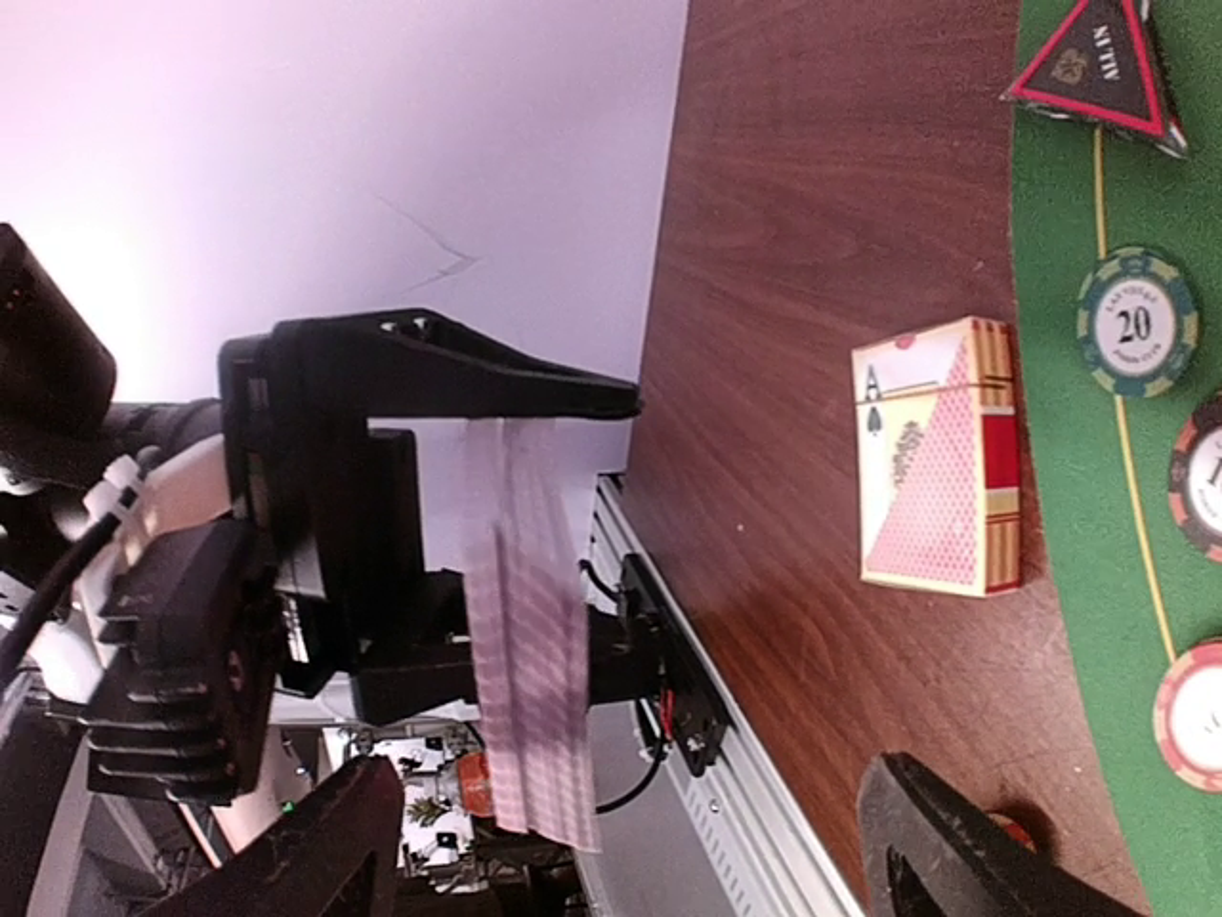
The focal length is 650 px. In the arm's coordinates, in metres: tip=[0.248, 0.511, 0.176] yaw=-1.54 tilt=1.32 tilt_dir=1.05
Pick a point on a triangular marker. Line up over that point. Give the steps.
Triangular marker: at (1096, 71)
Where the gripper would land: (631, 800)
Error right in the picture ≈ 0.023 m
Error up in the picture ≈ 0.165 m
Picture right, in the arm's axes = (cos(yaw), sin(yaw)) = (cos(-1.54), sin(-1.54)) = (0.031, -1.000)
Picture up, in the arm's axes = (-sin(yaw), cos(yaw)) = (1.000, 0.031)
Move = error right × picture right + error up × picture up = 0.023 × (0.031, -1.000) + 0.165 × (1.000, 0.031) = (0.166, -0.018) m
Target = tip + move = (0.248, 0.511) + (0.166, -0.018) = (0.414, 0.493) m
Length of the move = √(0.166² + (-0.018)²) = 0.167 m
Lined up before the move (within 0.02 m)? 0.167 ≥ 0.02, so no
